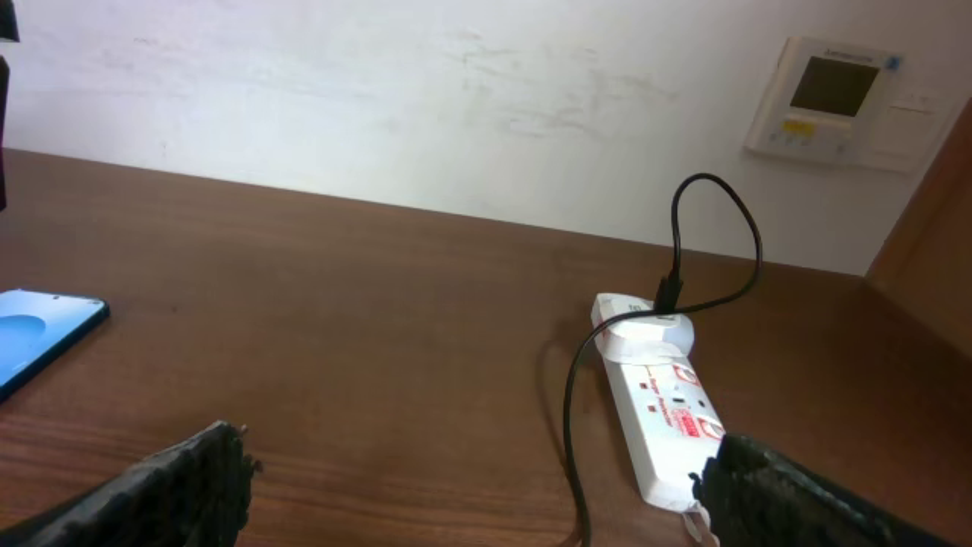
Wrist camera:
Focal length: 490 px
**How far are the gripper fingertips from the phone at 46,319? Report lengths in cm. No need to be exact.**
38

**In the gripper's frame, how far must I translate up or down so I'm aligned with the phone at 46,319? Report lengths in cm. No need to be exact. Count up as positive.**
-10

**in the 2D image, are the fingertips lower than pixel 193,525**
no

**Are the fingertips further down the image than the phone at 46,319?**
yes

